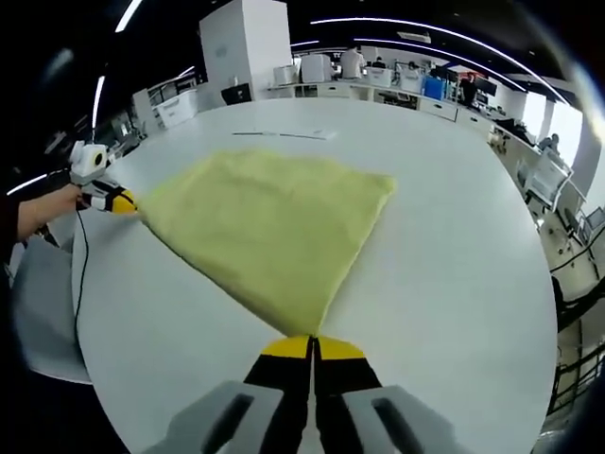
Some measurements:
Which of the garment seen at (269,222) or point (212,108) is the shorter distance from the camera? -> the garment seen at (269,222)
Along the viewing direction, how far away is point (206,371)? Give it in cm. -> 10.9 centimeters
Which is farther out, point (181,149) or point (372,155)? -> point (181,149)
